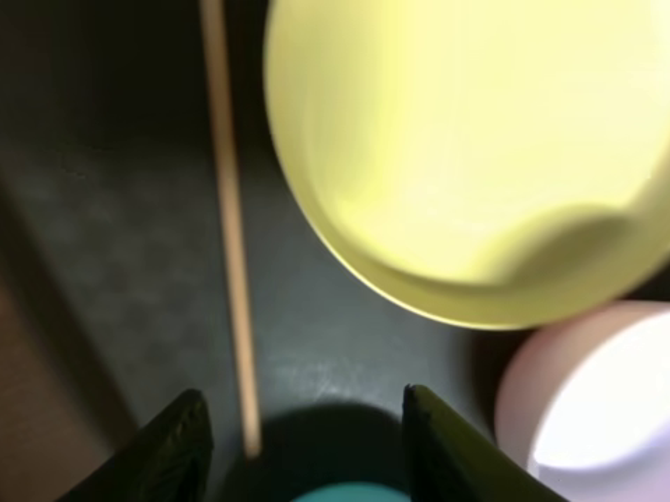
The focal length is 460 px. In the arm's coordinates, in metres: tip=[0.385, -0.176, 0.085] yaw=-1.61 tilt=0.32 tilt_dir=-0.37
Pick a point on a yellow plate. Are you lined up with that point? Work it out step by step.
Yellow plate: at (505, 131)
Where the gripper would land: (270, 300)
Gap right in the image ≈ 0.093 m
Gap up in the image ≈ 0.069 m
Image right, in the arm's axes = (cos(yaw), sin(yaw)) = (cos(-1.61), sin(-1.61)) = (-0.039, -0.999)
Image up, in the arm's axes = (-sin(yaw), cos(yaw)) = (0.999, -0.039)
Move = gap right × image right + gap up × image up = 0.093 × (-0.039, -0.999) + 0.069 × (0.999, -0.039) = (0.065, -0.096) m
Target = tip + move = (0.385, -0.176) + (0.065, -0.096) = (0.450, -0.272) m
Distance to move = √(0.065² + (-0.096)²) = 0.116 m
Lined up (within 0.02 m)? 0.116 ≥ 0.02, so no
